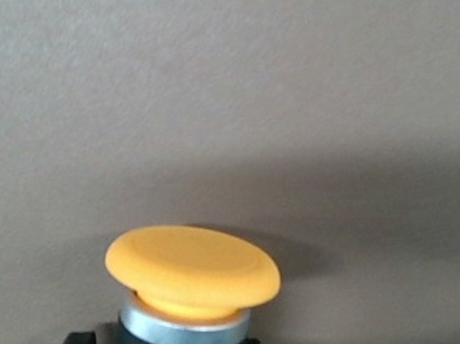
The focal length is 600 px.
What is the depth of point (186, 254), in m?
0.14
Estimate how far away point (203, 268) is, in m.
0.13
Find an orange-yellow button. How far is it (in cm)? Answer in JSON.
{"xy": [195, 273], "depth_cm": 13.2}
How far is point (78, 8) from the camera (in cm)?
16.1
